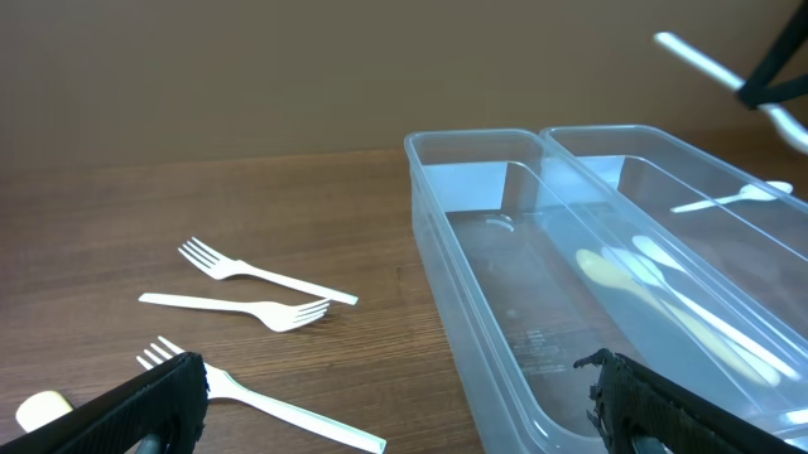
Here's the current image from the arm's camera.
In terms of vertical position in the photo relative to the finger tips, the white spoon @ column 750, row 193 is further up.
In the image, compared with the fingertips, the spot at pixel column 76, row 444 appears lower.
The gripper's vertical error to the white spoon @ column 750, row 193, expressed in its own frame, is 4.6 cm down.
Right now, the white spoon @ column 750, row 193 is 36.4 cm from the gripper tips.
